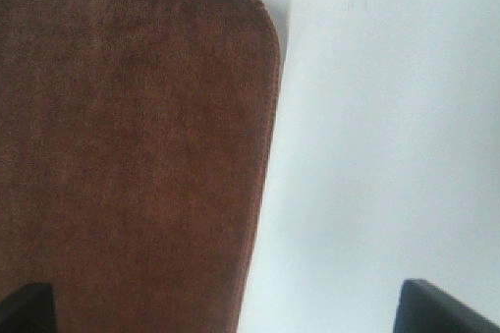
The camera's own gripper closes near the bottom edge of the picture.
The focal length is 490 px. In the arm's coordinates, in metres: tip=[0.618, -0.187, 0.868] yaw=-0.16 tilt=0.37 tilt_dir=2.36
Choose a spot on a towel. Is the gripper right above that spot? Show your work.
Towel: pixel (86, 197)
Going straight down, the gripper lands at: (295, 215)
Gap right in the image: about -0.114 m
Gap up in the image: about 0.004 m
Image right, in the arm's axes = (cos(yaw), sin(yaw)) = (cos(-0.16), sin(-0.16)) = (0.987, -0.159)
Image up, in the arm's axes = (-sin(yaw), cos(yaw)) = (0.159, 0.987)
Move = gap right * image right + gap up * image up = -0.114 * (0.987, -0.159) + 0.004 * (0.159, 0.987) = (-0.112, 0.022) m
Goal = tip + move = (0.618, -0.187) + (-0.112, 0.022) = (0.506, -0.165) m
Length of the move = sqrt((-0.112)^2 + 0.022^2) = 0.114 m
Lined up (within 0.02 m)? 0.114 >= 0.02, so no
